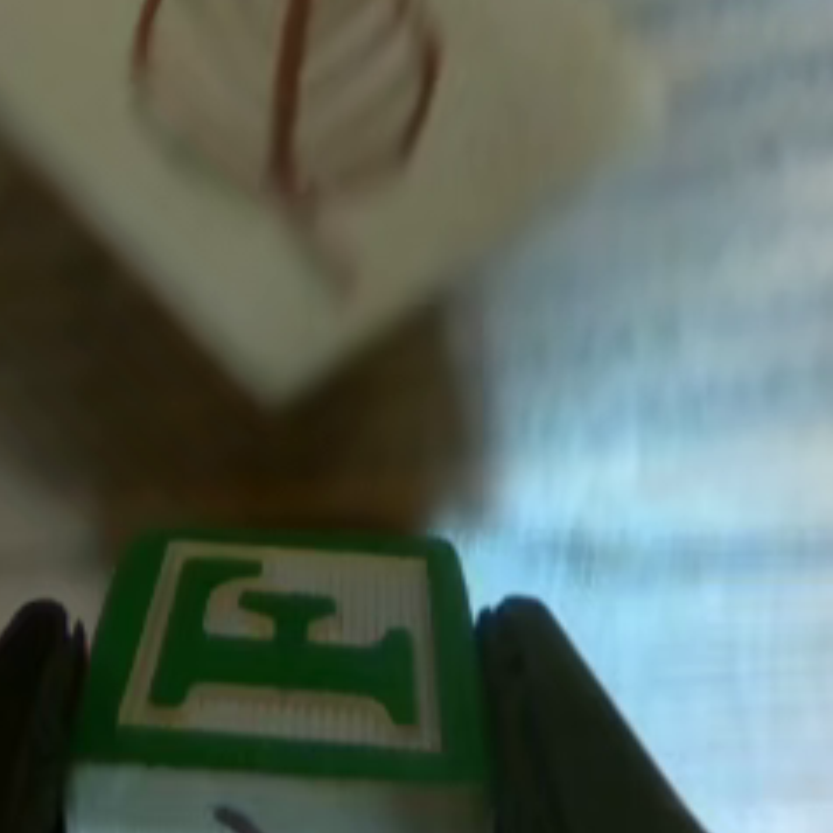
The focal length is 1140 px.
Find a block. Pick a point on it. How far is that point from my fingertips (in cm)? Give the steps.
Where the fingertips would meet: at (252, 667), depth ≈ 9.5 cm
Block: at (278, 736), depth ≈ 7.7 cm
Ahead = object depth − fingertip depth = 7.7 − 9.5 = -1.8 cm
Right of the fingertips ≈ 0.2 cm
Down from the fingertips ≈ -0.2 cm
Straight-line distance = √(ahead² + right² + down²) = √((-1.8)² + 0.2² + (-0.2)²) = 1.8 cm
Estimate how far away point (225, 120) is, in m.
0.064
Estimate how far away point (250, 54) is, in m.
0.063
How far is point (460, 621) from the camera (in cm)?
8.8
